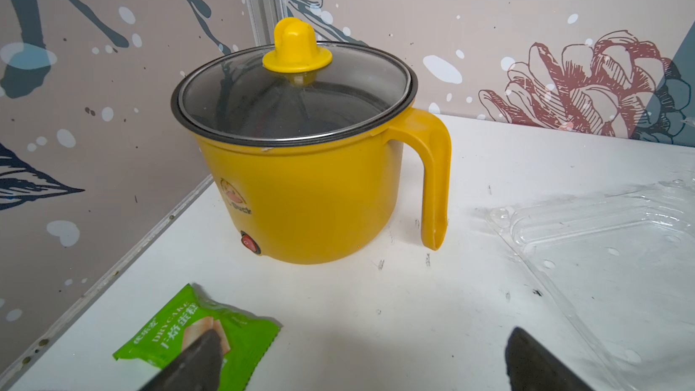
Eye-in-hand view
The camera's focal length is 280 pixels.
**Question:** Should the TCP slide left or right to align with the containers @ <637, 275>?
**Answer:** right

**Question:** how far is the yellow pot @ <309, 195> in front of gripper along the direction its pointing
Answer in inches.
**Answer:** roughly 3.6 in

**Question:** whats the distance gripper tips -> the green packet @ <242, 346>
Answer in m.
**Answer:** roughly 0.125 m

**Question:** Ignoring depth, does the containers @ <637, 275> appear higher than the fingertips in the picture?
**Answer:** yes

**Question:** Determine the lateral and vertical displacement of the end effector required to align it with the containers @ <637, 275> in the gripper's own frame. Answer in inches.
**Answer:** right: 8.7 in; down: 3.1 in

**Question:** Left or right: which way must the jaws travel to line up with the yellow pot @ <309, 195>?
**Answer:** left

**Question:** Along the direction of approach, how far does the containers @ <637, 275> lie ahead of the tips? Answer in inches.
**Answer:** roughly 4.2 in

